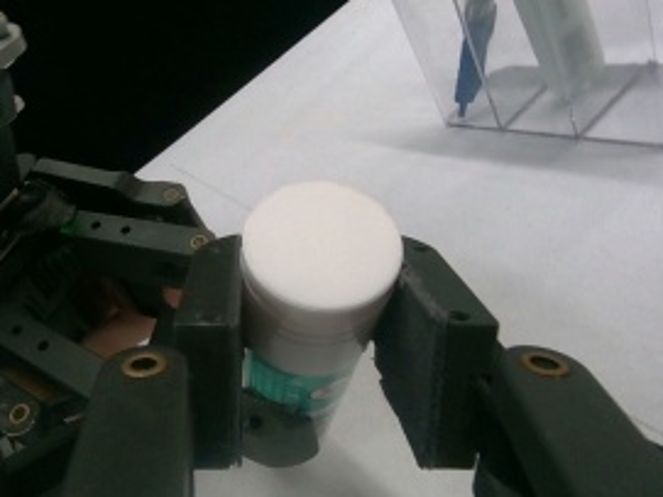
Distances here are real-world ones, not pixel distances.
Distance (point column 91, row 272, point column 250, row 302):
3.5 in.
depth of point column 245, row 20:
46.5 in.
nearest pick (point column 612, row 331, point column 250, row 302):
Point column 250, row 302.
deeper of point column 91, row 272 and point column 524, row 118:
Point column 524, row 118.
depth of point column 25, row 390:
4.7 in.
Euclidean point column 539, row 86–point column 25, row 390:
9.2 in.
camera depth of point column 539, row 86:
9.8 in.
